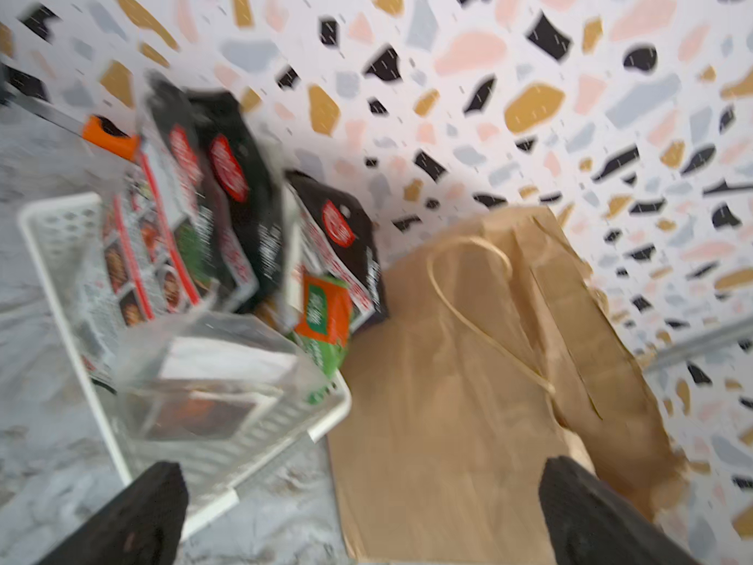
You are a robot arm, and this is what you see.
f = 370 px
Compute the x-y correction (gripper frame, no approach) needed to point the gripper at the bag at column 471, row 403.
The alignment correction needed for the bag at column 471, row 403 in the end effector's frame is 3.3 in to the right and 5.2 in down.
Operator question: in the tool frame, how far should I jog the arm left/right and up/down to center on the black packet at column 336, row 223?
Shift 1.1 in to the left and 1.4 in down.
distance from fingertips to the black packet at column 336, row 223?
Approximately 11.0 in.
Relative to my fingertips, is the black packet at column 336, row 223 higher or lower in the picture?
The black packet at column 336, row 223 is higher in the picture.
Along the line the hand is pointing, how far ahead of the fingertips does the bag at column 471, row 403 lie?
6.1 in ahead.
